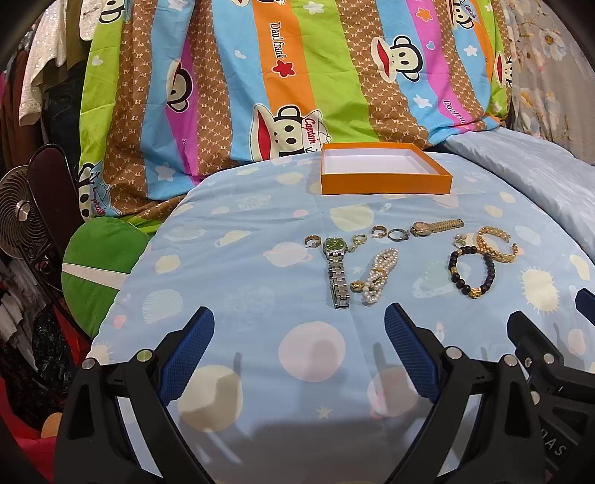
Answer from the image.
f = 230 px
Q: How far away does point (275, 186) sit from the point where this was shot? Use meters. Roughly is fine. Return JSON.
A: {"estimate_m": 0.38}
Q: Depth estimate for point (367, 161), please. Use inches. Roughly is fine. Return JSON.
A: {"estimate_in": 17}
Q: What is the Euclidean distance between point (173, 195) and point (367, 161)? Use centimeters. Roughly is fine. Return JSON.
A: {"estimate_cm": 51}
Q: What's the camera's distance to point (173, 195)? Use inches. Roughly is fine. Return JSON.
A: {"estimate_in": 22}
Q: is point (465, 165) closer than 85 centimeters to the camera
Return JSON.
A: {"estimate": true}
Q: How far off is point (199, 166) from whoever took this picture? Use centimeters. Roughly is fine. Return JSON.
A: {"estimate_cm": 59}
